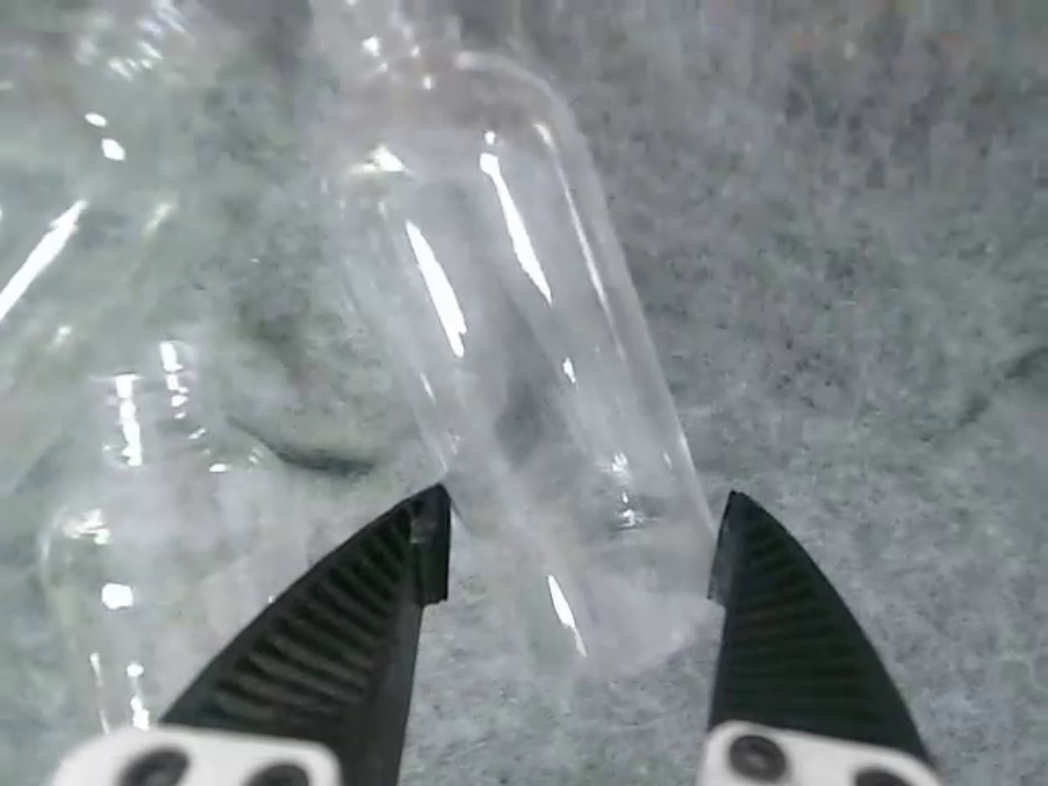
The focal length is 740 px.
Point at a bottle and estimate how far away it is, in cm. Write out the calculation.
Position in the image: (464, 208)
Endpoints: (392, 366), (631, 285)
Span in the image = √((631 − 392)² + (366 − 285)²) = 252 px
Real span ≈ 4.9 cm
Distance from the camera = focal length × real span ÷ span in the image = 740 × 4.9 ÷ 252 = 14.4 cm
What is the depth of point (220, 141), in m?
0.134
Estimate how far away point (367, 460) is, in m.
0.153
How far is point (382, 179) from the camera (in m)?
0.136
